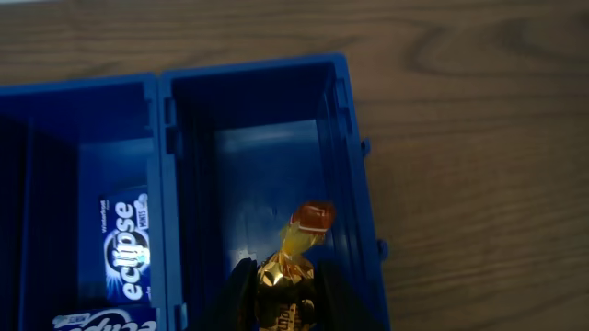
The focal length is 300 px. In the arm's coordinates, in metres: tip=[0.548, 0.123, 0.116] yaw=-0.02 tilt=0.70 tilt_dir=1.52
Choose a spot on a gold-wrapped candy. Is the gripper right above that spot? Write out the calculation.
Gold-wrapped candy: at (293, 262)
Going straight down, the gripper lands at: (293, 260)
Offset right in the image ≈ -0.001 m
Offset up in the image ≈ 0.000 m
Image right, in the arm's axes = (cos(yaw), sin(yaw)) = (cos(-0.02), sin(-0.02)) = (1.000, -0.020)
Image up, in the arm's axes = (-sin(yaw), cos(yaw)) = (0.020, 1.000)
Move = offset right × image right + offset up × image up = -0.001 × (1.000, -0.020) + 0.000 × (0.020, 1.000) = (-0.001, 0.000) m
Goal = tip + move = (0.548, 0.123) + (-0.001, 0.000) = (0.547, 0.123) m
Distance to move = √((-0.001)² + 0.000²) = 0.001 m
Lined up (within 0.02 m)? 0.001 < 0.02, so yes
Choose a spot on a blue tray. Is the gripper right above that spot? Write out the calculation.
Blue tray: at (354, 185)
Going straight down, the gripper lands at: (293, 260)
Offset right in the image ≈ 0.029 m
Offset up in the image ≈ 0.033 m
Image right, in the arm's axes = (cos(yaw), sin(yaw)) = (cos(-0.02), sin(-0.02)) = (1.000, -0.020)
Image up, in the arm's axes = (-sin(yaw), cos(yaw)) = (0.020, 1.000)
Move = offset right × image right + offset up × image up = 0.029 × (1.000, -0.020) + 0.033 × (0.020, 1.000) = (0.030, 0.032) m
Goal = tip + move = (0.548, 0.123) + (0.030, 0.032) = (0.578, 0.155) m
Distance to move = √(0.030² + 0.032²) = 0.044 m
Lined up (within 0.02 m)? 0.044 ≥ 0.02, so no
